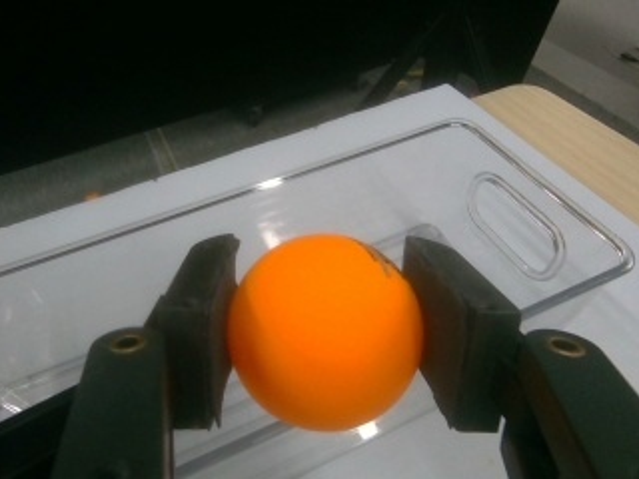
the surface at (x=212, y=46) camera depth ... 1005 mm
the surface at (x=6, y=114) camera depth ... 861 mm
the surface at (x=400, y=146) camera depth ... 214 mm
the surface at (x=180, y=58) camera depth ... 983 mm
the surface at (x=448, y=86) camera depth ... 373 mm
the surface at (x=518, y=46) camera depth ... 1266 mm
